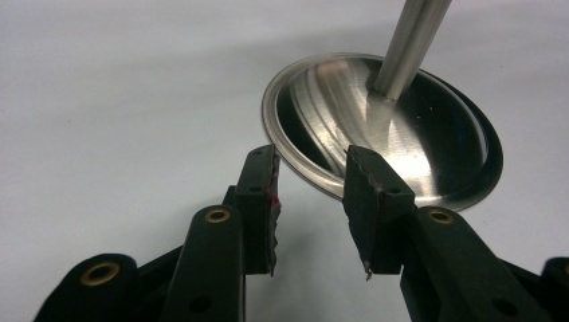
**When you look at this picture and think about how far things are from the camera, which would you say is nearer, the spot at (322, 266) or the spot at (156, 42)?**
The spot at (322, 266)

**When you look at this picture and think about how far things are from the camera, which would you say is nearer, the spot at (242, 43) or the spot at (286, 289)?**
The spot at (286, 289)

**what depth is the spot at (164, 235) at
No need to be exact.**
12cm

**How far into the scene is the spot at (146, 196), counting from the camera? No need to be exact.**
13cm

